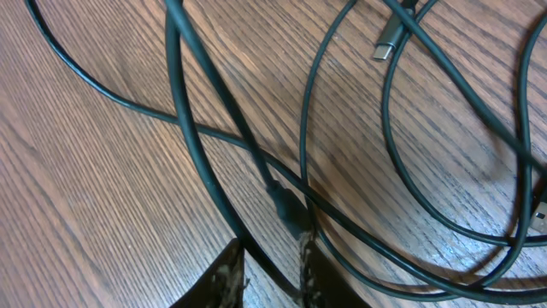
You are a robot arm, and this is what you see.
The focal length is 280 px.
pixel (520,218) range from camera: 12 centimetres
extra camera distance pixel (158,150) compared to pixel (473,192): 5 centimetres
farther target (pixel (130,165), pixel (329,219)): Pixel (130,165)
